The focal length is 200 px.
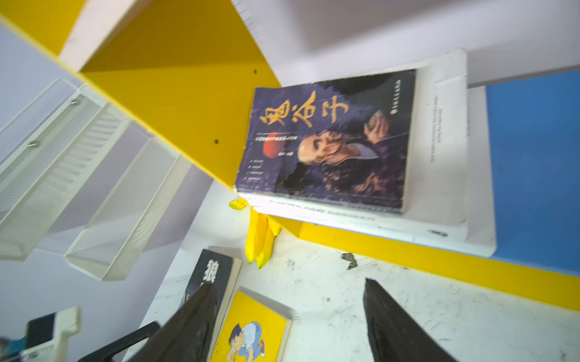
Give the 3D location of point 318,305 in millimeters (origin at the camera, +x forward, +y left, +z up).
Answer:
(360, -56, -211)

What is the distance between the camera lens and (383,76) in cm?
22.3

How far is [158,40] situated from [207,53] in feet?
0.185

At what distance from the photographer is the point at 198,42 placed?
235 mm

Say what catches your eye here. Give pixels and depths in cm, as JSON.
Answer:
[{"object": "dark old-man portrait book", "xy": [327, 141], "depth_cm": 23.1}]

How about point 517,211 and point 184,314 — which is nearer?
point 184,314

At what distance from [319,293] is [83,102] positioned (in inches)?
24.98

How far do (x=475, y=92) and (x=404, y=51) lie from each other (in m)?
0.161

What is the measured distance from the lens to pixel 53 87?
43.9 centimetres

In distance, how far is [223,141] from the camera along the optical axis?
0.884ft

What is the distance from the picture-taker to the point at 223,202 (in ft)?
2.118

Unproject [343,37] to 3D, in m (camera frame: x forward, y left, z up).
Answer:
(0.359, -0.100, 0.231)

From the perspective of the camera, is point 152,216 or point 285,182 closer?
point 285,182

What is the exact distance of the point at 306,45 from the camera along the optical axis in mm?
391

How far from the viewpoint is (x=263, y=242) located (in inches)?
17.05

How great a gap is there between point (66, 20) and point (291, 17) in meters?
0.311

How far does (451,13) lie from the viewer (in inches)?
11.28

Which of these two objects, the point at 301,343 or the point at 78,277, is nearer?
the point at 301,343
